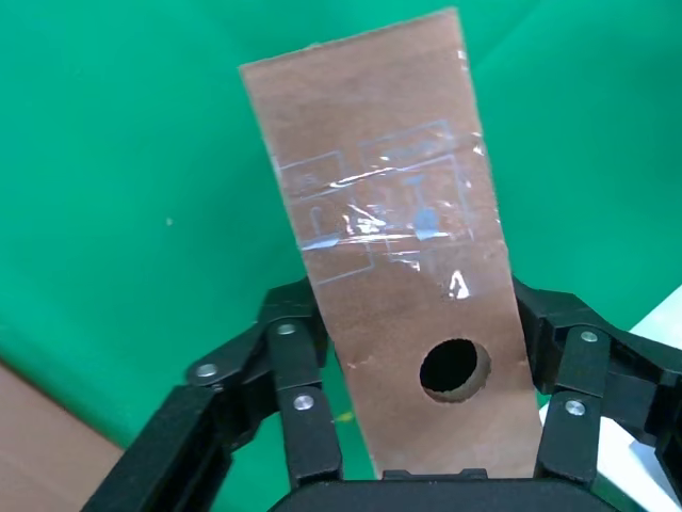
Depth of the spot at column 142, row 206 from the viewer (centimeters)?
33.9 cm
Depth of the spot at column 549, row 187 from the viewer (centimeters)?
36.3 cm
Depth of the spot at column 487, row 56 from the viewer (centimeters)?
33.2 cm
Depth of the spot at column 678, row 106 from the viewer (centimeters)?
35.4 cm
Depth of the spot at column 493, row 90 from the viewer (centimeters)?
33.8 cm
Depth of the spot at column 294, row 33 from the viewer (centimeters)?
31.8 cm
